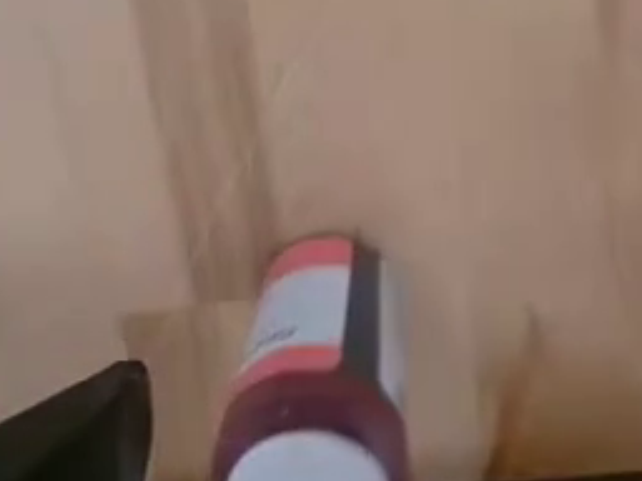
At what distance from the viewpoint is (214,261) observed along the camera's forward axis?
0.207 m

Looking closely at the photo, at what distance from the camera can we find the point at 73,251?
0.208 meters

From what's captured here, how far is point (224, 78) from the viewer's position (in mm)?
190

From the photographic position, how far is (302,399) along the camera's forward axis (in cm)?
13.6

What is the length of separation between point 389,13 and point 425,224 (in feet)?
0.167

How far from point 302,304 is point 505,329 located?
0.067 metres

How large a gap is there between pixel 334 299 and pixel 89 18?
0.085 meters

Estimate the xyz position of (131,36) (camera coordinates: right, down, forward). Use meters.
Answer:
(-0.042, -0.046, 0.188)

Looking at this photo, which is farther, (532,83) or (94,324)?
(94,324)

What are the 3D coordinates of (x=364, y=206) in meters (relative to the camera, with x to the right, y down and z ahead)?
(0.011, -0.008, 0.200)

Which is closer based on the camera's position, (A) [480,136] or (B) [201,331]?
(A) [480,136]

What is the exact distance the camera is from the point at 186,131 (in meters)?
0.195

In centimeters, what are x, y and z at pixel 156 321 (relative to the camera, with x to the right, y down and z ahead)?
(-4.2, 2.1, 21.4)

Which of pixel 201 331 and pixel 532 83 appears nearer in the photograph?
pixel 532 83

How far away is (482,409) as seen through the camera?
21.8 centimetres

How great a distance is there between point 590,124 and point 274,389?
0.101 metres

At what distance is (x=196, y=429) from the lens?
0.226 metres

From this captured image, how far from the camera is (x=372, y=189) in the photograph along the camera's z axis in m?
0.198

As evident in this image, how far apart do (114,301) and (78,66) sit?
0.197ft

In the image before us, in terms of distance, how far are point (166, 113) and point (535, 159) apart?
8.8 centimetres

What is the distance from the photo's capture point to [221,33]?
0.613 ft
